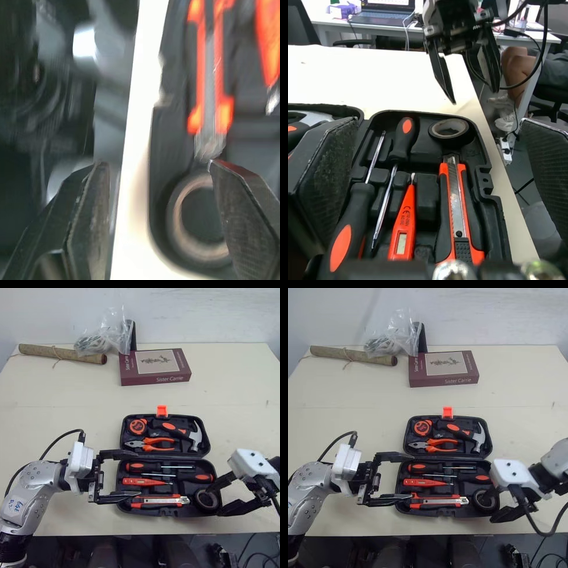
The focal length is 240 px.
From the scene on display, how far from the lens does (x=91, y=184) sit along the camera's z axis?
0.237 ft

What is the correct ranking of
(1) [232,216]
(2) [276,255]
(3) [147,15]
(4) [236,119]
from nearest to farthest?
(2) [276,255] < (1) [232,216] < (4) [236,119] < (3) [147,15]

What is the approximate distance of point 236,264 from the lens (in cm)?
7.6

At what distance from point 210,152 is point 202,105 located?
3.2cm

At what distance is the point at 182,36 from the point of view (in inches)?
6.90

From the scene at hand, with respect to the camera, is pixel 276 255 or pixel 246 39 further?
pixel 246 39

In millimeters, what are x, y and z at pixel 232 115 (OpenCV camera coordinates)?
(58, -15, 150)

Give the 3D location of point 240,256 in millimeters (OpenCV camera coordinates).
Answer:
(31, 36, 73)

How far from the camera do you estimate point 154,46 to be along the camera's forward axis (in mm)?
180

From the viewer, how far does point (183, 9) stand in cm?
18.0

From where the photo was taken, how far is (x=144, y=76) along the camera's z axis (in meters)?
0.17

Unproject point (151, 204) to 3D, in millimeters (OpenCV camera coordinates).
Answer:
(7, 40, 148)

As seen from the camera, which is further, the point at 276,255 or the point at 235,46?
the point at 235,46

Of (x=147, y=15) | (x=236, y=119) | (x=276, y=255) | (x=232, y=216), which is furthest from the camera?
(x=147, y=15)

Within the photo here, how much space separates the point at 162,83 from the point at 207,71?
0.03 m

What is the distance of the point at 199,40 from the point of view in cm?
16.9

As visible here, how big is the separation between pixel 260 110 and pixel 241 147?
26 mm

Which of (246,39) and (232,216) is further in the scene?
(246,39)

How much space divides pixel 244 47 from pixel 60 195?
15.1cm

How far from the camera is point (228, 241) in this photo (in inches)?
3.27

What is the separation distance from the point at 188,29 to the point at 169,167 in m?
0.10

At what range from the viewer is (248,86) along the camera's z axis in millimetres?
152

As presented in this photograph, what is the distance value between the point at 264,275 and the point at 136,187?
0.323ft
